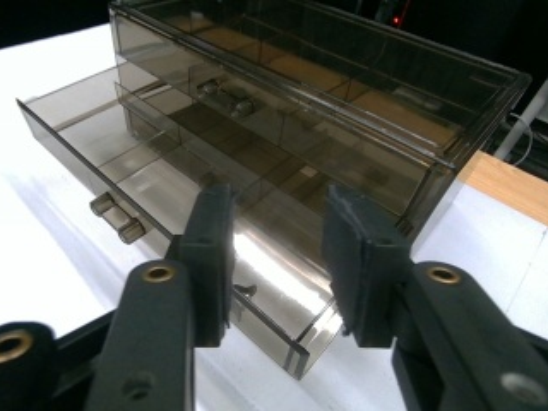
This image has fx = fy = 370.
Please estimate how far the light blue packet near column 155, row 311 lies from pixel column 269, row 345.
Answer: No light blue packet visible
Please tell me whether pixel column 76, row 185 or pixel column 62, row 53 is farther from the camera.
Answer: Pixel column 62, row 53
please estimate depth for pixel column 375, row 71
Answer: Approximately 26.8 centimeters
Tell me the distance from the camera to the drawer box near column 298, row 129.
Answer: Approximately 18.3 centimeters
